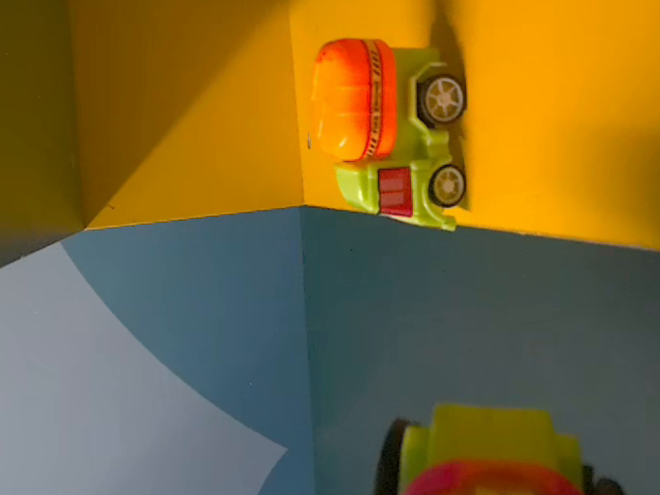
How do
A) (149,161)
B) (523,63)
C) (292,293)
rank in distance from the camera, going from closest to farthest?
1. (523,63)
2. (149,161)
3. (292,293)

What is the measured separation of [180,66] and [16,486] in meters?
0.35

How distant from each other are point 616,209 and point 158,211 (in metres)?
0.33

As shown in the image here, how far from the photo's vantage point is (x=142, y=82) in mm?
390

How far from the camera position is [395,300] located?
0.28m

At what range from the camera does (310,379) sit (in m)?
0.53

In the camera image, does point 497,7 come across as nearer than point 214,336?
Yes

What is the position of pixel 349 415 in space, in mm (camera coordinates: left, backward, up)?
(-16, -398, -89)

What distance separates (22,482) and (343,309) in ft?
1.06

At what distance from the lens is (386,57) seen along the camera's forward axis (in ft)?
0.53

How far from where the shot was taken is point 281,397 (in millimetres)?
585

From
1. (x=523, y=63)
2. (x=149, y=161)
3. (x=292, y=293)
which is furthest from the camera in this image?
(x=292, y=293)

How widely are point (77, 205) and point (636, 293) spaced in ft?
1.03

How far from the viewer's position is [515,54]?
5.41 inches

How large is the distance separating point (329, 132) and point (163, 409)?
1.471 feet

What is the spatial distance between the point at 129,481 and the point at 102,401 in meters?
0.07

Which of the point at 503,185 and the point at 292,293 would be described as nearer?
the point at 503,185

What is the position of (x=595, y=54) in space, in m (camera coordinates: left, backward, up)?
(-0.047, -0.105, 0.032)

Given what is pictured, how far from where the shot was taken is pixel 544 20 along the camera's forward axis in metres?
0.12

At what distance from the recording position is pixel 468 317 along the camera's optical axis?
0.20 m

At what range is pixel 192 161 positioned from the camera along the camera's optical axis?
1.316ft

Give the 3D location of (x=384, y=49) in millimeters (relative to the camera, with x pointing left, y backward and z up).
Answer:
(-15, -163, 48)

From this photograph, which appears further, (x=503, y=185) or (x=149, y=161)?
(x=149, y=161)
